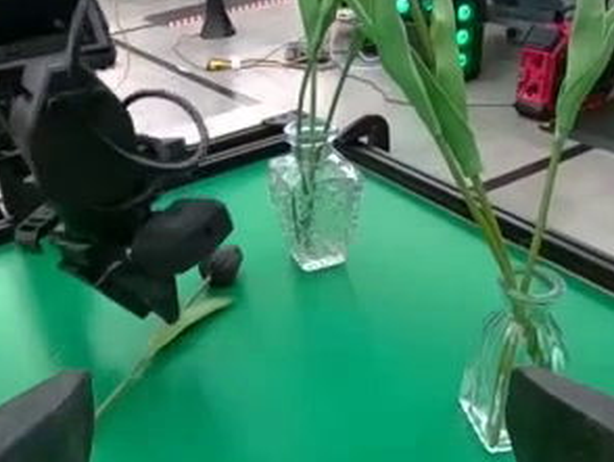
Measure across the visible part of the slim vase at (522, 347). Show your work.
Real size ≈ 12.2 cm
Edge pixels: (484, 447), (552, 272)
Size in the image = √((552 − 484)² + (447 − 272)²) = 188 px
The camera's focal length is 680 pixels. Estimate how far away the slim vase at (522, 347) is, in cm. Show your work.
Distance from the camera = focal length × real size / size in the image = 680 × 12.2 / 188 = 44.1 cm
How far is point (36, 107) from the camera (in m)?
0.369
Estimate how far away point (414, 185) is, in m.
0.764
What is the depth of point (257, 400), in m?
0.509
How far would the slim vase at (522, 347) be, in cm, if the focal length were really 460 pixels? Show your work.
Distance from the camera = focal length × real size / size in the image = 460 × 12.2 / 188 = 29.9 cm
